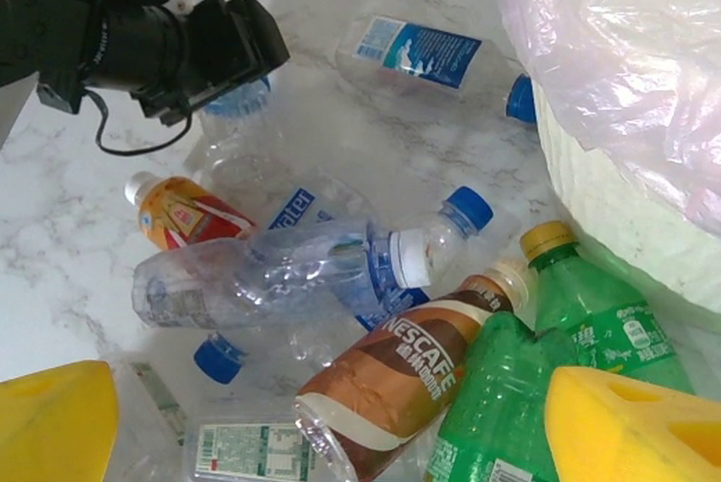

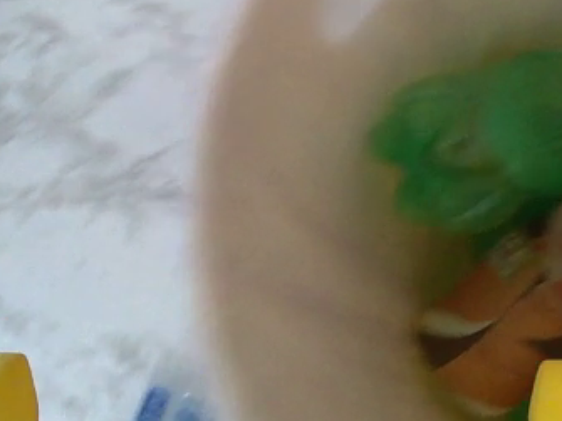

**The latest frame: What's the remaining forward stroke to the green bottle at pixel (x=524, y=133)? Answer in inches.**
Roughly 5.7 in.

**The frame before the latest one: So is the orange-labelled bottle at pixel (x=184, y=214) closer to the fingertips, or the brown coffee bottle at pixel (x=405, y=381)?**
It would be the brown coffee bottle.

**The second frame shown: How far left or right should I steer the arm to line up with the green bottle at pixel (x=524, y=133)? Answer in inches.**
My estimate is 3.4 in to the right.

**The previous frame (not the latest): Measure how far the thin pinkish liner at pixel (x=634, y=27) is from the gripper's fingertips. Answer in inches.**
It measures 3.5 in.

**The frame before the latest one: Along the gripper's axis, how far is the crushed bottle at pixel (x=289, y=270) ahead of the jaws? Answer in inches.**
Looks like 7.4 in.

